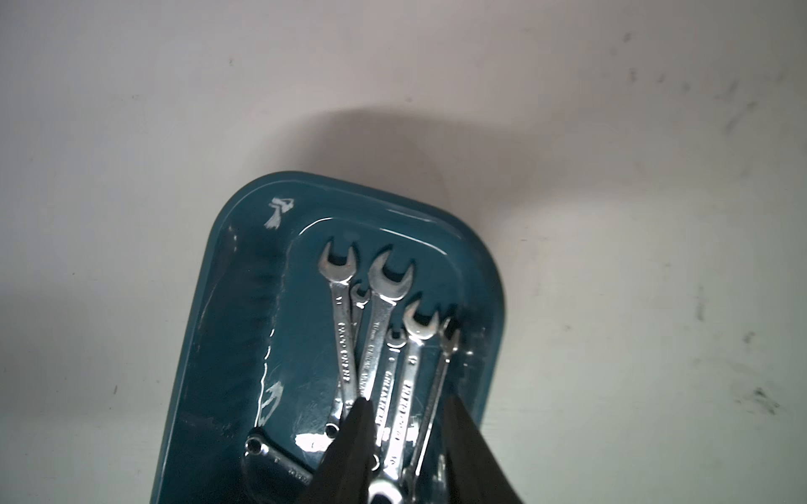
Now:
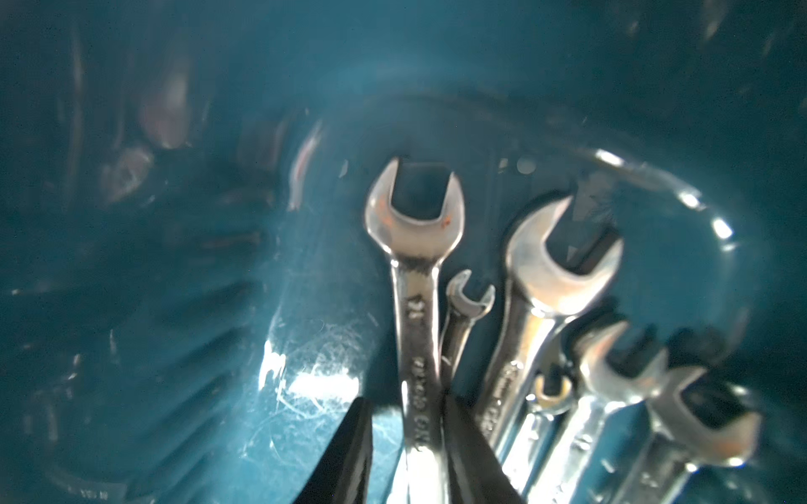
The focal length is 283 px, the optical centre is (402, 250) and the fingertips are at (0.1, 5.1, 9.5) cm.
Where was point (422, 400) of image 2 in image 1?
[344, 343]
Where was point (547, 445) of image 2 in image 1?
[397, 364]
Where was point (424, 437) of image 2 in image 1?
[346, 361]
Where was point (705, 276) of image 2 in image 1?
[452, 279]
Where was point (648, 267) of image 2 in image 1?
[432, 278]
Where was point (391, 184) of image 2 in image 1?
[328, 251]
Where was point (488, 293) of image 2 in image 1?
[363, 293]
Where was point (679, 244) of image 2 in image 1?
[441, 266]
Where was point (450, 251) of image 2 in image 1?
[351, 277]
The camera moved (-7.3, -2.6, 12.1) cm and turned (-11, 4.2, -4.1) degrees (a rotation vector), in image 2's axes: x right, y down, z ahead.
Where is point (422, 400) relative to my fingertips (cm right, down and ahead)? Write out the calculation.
Match in image 1: (344, 343)
Lens distortion: small
With the camera's turn undone = (344, 343) rotated by (11, -4.2, 4.1) degrees = (320, 282)
Parallax in y = 282 - 400 = -118 px
Pixels from centre = 282 - 250 = 32 px
Depth = (focal length × move down - pixels from centre × move ahead) / parallax = (283 × (-2.6) - 32 × 12.1) / (-118) = (-735.8 - 387.2) / (-118) = -1123 / (-118) = 9.5 cm
Right of the camera ≈ 0.7 cm
Down from the camera ≈ 4.7 cm
Offset = (right, down, depth) - fingertips = (0.7, 4.7, 9.5) - (0.1, 5.1, 9.5) = (0.6, -0.4, 0.0) cm
If I closed now, would that point be between the fingertips? yes
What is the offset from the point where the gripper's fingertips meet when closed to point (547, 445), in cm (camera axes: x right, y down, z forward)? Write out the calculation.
Match in image 1: (397, 364)
Lens distortion: small
With the camera's turn undone = (397, 364) rotated by (11, -4.2, 4.1) degrees = (371, 304)
Parallax in x = 371 - 547 = -176 px
Pixels from centre = 371 - 402 = -31 px
Depth = (focal length × move right - pixels from centre × move ahead) / parallax = (283 × (-7.3) - (-31) × 12.1) / (-176) = (-2065.9 - (-375.1)) / (-176) = -1690.8 / (-176) = 9.6 cm
Right of the camera ≈ 4.9 cm
Down from the camera ≈ 6.2 cm
Offset = (right, down, depth) - fingertips = (4.9, 6.2, 9.6) - (0.1, 5.1, 9.5) = (4.8, 1.1, 0.1) cm
If I closed now, would that point be between the fingertips? maybe
